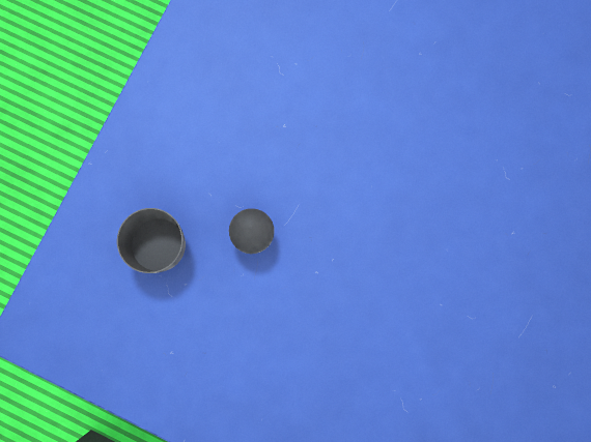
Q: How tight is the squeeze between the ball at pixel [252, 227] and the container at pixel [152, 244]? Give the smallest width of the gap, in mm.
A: about 42 mm
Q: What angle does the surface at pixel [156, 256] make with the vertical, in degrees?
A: about 90 degrees
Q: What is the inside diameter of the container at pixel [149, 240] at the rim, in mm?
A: about 58 mm
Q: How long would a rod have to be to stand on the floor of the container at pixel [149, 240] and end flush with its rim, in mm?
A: about 35 mm
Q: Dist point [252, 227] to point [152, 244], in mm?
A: about 107 mm
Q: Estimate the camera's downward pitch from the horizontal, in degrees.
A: about 80 degrees
